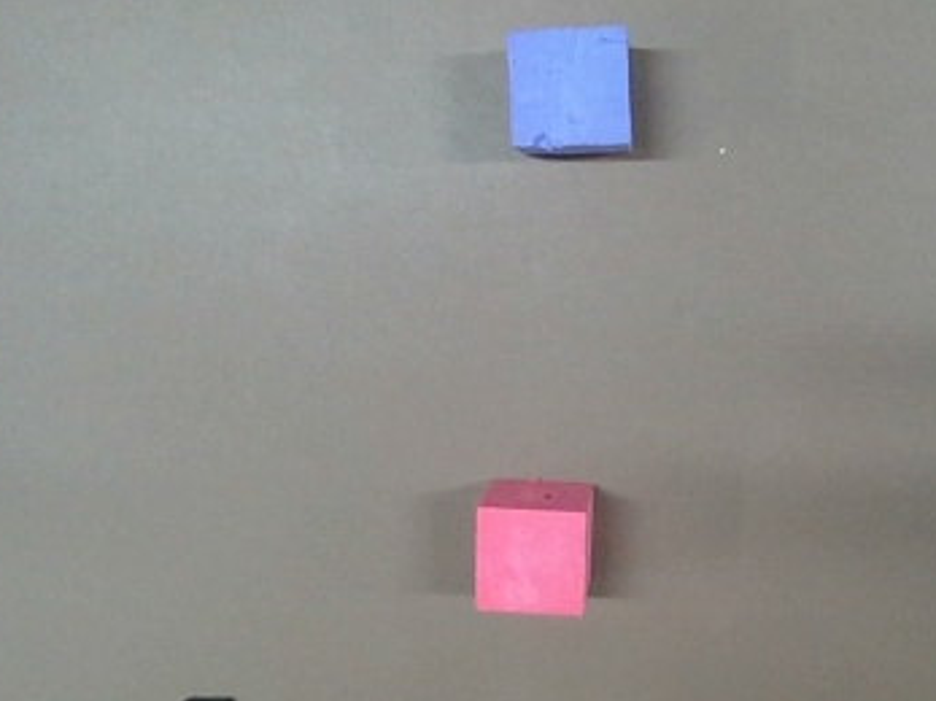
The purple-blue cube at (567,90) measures 65 millimeters across.
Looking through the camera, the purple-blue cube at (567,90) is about 531 millimeters away.
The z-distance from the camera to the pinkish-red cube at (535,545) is 566 millimeters.
